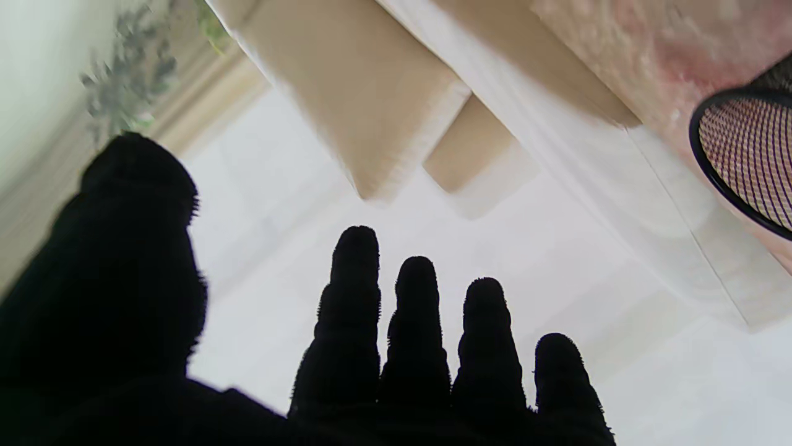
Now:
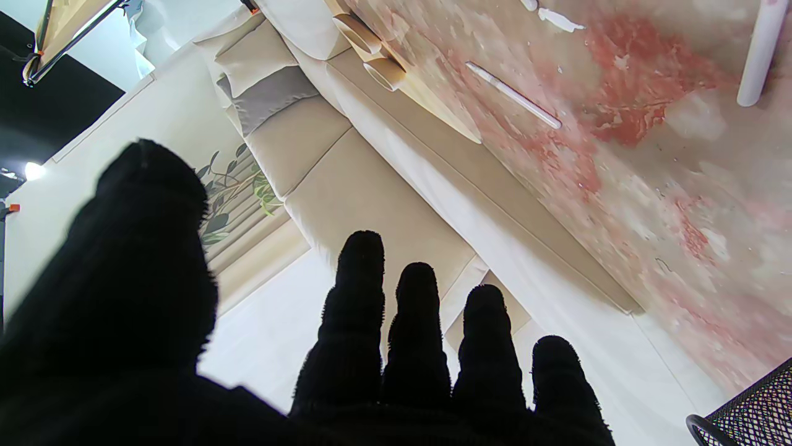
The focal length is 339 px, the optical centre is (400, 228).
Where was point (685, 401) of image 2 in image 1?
[673, 211]
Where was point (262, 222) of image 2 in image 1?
[214, 63]
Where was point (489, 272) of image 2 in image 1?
[471, 96]
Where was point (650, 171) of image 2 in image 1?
out of view
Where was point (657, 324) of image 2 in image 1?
[652, 135]
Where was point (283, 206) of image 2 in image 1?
[236, 42]
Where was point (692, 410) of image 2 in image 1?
[680, 221]
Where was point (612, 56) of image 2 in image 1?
out of view
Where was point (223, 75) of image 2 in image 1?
out of view
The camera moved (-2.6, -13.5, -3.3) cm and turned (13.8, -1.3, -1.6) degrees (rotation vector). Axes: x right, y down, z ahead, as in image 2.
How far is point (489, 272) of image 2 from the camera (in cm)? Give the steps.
Same point in image 1: (471, 96)
Lens distortion: small
Corrected for the turn = (471, 96) rotated by (-13.8, 1.3, 1.6) degrees = (477, 185)
Parallax in y = 185 - 272 = -87 px
Pixels from centre = 185 - 228 = -43 px
Depth = (focal length · move down - pixels from centre · move ahead) / parallax = (339 · (-13.5) - (-43) · (-3.3)) / (-87) = (-4576.5 - 141.9) / (-87) = -4718.4 / (-87) = 54.2 cm
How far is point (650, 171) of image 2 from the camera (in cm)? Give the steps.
Same point in image 1: out of view, so can't triangulate
Depth ≈ 25.6 cm
